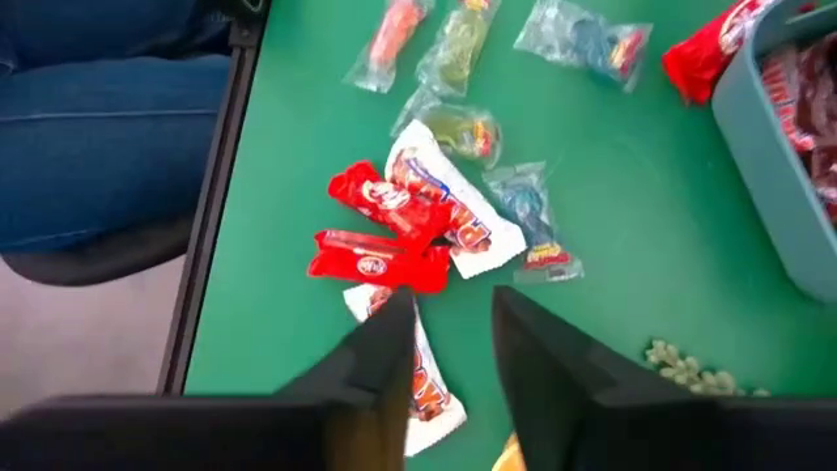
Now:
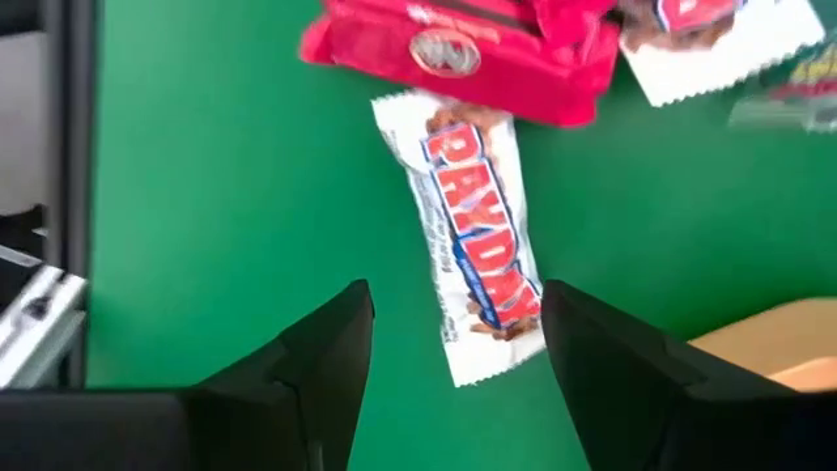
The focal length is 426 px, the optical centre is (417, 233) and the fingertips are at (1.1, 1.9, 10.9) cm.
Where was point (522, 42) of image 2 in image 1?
[401, 257]
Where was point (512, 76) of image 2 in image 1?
[400, 272]
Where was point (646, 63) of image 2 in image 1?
[461, 260]
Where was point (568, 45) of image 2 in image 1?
[419, 254]
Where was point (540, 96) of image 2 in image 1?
[414, 279]
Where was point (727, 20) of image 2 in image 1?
[486, 240]
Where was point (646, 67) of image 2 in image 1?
[461, 262]
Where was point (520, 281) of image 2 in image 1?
[425, 379]
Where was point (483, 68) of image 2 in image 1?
[388, 270]
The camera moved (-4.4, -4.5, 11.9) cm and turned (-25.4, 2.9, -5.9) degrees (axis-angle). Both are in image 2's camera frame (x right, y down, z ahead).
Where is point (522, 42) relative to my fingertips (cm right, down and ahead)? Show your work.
Match in image 1: (401, 257)
Lens distortion: small
Corrected for the turn = (401, 257) rotated by (25.4, -2.9, 5.9) degrees = (385, 56)
Parallax in x = 385 - 522 = -137 px
Pixels from centre = 385 - 417 = -32 px
Depth = (focal length × move right - pixels from centre × move ahead) / parallax = (426 × (-4.4) - (-32) × 11.9) / (-137) = (-1874.4 - (-380.8)) / (-137) = -1493.6 / (-137) = 10.9 cm
Right of the camera = (x - centre x) × depth / focal length = (522 - 417) × 10.9 / 426 = 2.7 cm
Down from the camera = (y - centre y) × depth / focal length = (42 - 233) × 10.9 / 426 = -4.9 cm
Offset = (right, down, depth) - fingertips = (2.7, -4.9, 10.9) - (1.1, 1.9, 10.9) = (1.6, -6.8, 0.0) cm
Is that point where the fingertips would close? no
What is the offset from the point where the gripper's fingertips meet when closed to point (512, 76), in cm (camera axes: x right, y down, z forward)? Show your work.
Match in image 1: (400, 272)
Lens distortion: small
Corrected for the turn = (400, 272) rotated by (25.4, -2.9, 5.9) degrees = (382, 73)
Parallax in x = 382 - 512 = -130 px
Pixels from centre = 382 - 417 = -35 px
Depth = (focal length × move right - pixels from centre × move ahead) / parallax = (426 × (-4.4) - (-35) × 11.9) / (-130) = (-1874.4 - (-416.5)) / (-130) = -1457.9 / (-130) = 11.2 cm
Right of the camera = (x - centre x) × depth / focal length = (512 - 417) × 11.2 / 426 = 2.5 cm
Down from the camera = (y - centre y) × depth / focal length = (76 - 233) × 11.2 / 426 = -4.1 cm
Offset = (right, down, depth) - fingertips = (2.5, -4.1, 11.2) - (1.1, 1.9, 10.9) = (1.4, -6.0, 0.3) cm
Is that point where the fingertips would close? no
